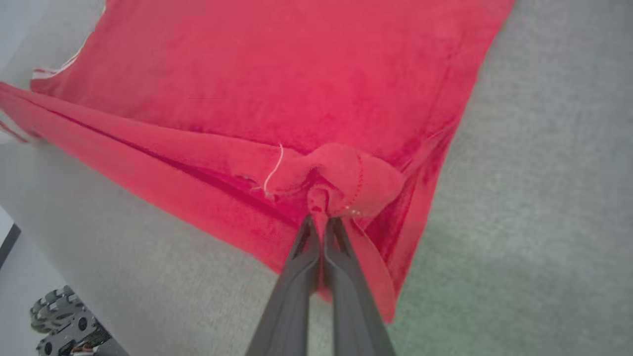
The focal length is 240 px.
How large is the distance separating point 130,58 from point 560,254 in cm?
37.9

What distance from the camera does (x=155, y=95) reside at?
22.1 cm

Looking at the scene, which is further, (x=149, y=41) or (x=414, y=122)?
(x=149, y=41)

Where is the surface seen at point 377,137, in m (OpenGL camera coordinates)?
(0.038, 0.024, -0.151)

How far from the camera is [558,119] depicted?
131 mm

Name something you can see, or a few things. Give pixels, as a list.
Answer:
- loose white thread (275,168)

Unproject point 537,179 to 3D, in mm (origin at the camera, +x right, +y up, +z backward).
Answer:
(119, -2, -127)

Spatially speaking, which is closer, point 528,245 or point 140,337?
point 528,245

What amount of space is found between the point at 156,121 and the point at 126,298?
0.153m

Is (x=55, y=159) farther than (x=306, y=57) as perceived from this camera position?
Yes

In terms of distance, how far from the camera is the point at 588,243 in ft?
0.371

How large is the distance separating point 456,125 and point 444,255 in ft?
0.248

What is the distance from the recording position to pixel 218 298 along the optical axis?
0.570 feet

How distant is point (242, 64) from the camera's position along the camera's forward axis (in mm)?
199

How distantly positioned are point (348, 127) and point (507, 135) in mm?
92

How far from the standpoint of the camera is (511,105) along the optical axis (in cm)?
14.0

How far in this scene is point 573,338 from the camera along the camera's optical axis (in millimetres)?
107

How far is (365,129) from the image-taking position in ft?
0.508
